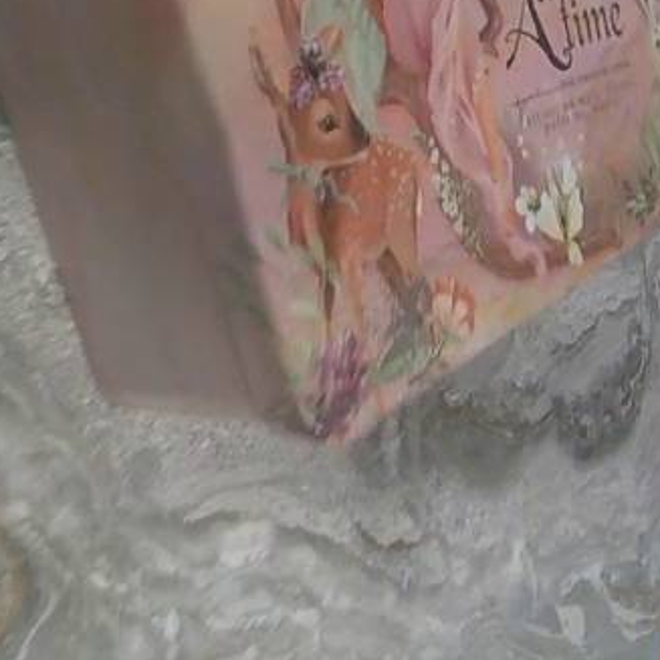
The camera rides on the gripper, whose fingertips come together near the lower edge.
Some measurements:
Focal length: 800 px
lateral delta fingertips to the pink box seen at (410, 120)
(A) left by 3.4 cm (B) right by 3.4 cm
(B)
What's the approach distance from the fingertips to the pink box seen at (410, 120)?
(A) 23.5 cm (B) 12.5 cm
(B)
